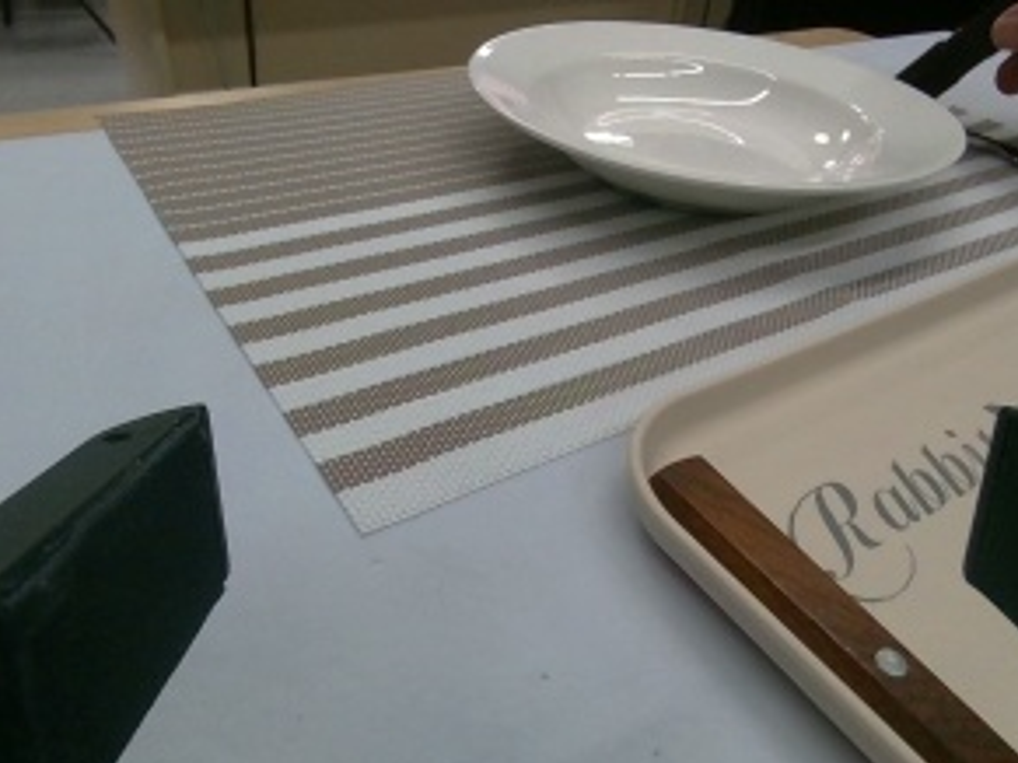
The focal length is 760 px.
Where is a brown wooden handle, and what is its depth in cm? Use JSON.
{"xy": [837, 628], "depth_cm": 14.6}
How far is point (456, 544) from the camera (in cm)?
17.4
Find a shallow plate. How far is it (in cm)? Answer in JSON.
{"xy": [722, 120], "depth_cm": 38.9}
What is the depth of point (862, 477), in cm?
19.7
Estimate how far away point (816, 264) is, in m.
0.29
